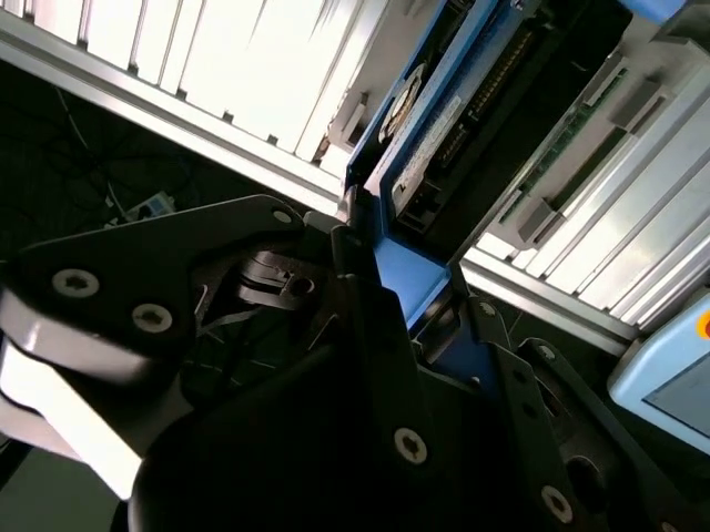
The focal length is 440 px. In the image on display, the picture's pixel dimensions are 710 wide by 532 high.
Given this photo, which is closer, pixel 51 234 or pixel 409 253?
pixel 409 253

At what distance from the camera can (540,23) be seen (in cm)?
10.7

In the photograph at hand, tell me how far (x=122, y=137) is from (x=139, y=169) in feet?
0.300

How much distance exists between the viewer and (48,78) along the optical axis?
344 millimetres

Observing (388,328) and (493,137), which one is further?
(493,137)

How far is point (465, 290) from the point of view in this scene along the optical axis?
130 millimetres

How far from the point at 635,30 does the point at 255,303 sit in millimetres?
345

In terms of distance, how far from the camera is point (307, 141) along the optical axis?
1.192ft

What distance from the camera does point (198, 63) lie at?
33.6 centimetres

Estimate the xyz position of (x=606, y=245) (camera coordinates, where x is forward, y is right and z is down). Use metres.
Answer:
(0.398, 0.231, -0.017)

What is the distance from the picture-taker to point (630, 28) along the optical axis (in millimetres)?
306

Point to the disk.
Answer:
(438, 116)

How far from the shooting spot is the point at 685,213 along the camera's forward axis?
1.243ft

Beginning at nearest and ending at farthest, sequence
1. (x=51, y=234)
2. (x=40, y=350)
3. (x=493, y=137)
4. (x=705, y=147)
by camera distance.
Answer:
(x=40, y=350) < (x=493, y=137) < (x=705, y=147) < (x=51, y=234)

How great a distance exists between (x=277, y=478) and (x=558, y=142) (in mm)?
341

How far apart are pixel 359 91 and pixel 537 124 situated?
0.247 m

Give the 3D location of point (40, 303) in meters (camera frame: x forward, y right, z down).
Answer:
(0.062, -0.045, 0.006)

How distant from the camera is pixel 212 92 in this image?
0.347m
